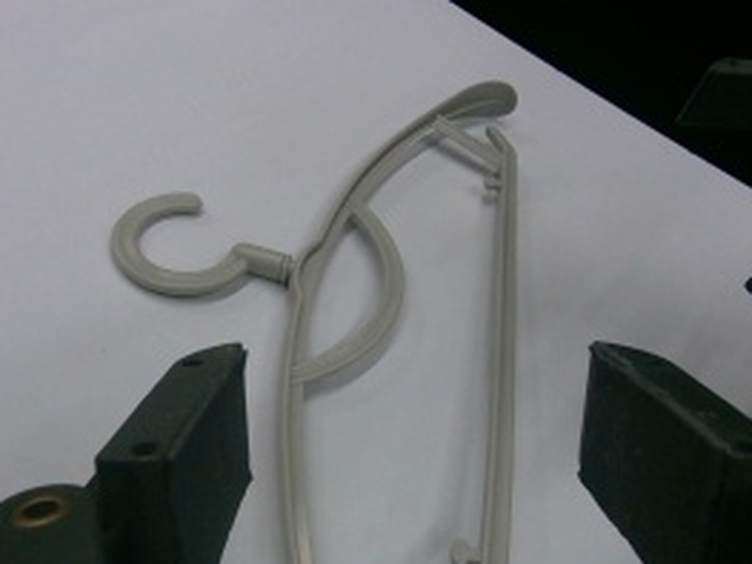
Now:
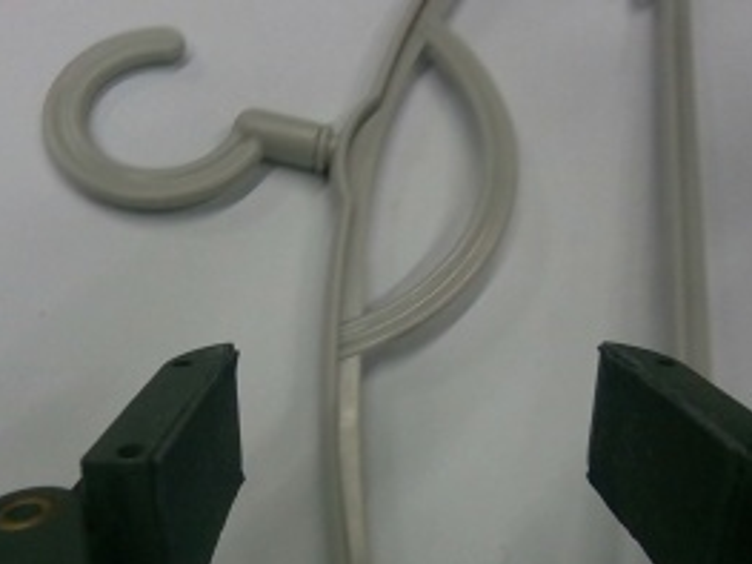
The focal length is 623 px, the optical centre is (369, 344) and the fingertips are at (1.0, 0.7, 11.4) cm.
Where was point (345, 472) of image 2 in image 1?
[293, 458]
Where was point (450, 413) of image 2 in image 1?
[358, 426]
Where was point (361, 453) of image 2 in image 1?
[303, 448]
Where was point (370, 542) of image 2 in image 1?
[307, 503]
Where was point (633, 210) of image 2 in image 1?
[477, 319]
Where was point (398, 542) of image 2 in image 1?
[323, 500]
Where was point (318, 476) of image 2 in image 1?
[274, 463]
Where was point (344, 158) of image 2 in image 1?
[298, 274]
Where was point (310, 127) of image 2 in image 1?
[278, 255]
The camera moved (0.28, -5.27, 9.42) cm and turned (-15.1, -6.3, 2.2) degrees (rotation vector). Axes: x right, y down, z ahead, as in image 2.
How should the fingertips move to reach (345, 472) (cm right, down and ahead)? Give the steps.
Match in image 1: (293, 458)
Lens distortion: small
Without the rotation = (293, 458) rotated by (15.1, 6.3, -2.2) degrees = (364, 294)
Disparity in y = 294 - 472 = -178 px
Pixels from centre = 294 - 344 = -50 px
Depth = (focal length * move down - pixels from centre * move ahead) / disparity = (623 * (-5.27) - (-50) * 9.42) / (-178) = (-3283.21 - (-471)) / (-178) = -2812.21 / (-178) = 15.8 cm
Right of the camera = (x - centre x) * depth / focal length = (345 - 369) * 15.8 / 623 = -0.6 cm
Down from the camera = (y - centre y) * depth / focal length = (472 - 344) * 15.8 / 623 = 3.2 cm
Offset = (right, down, depth) - fingertips = (-0.6, 3.2, 15.8) - (1.0, 0.7, 11.4) = (-1.6, 2.5, 4.4) cm
Between the fingers? no
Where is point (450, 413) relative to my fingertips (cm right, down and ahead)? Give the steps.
Match in image 1: (358, 426)
Lens distortion: small
Without the rotation = (358, 426) rotated by (15.1, 6.3, -2.2) degrees = (427, 260)
Disparity in y = 260 - 413 = -153 px
Pixels from centre = 260 - 344 = -84 px
Depth = (focal length * move down - pixels from centre * move ahead) / disparity = (623 * (-5.27) - (-84) * 9.42) / (-153) = (-3283.21 - (-791.28)) / (-153) = -2491.93 / (-153) = 16.3 cm
Right of the camera = (x - centre x) * depth / focal length = (450 - 369) * 16.3 / 623 = 2.1 cm
Down from the camera = (y - centre y) * depth / focal length = (413 - 344) * 16.3 / 623 = 1.8 cm
Offset = (right, down, depth) - fingertips = (2.1, 1.8, 16.3) - (1.0, 0.7, 11.4) = (1.1, 1.1, 4.9) cm
Between the fingers? no
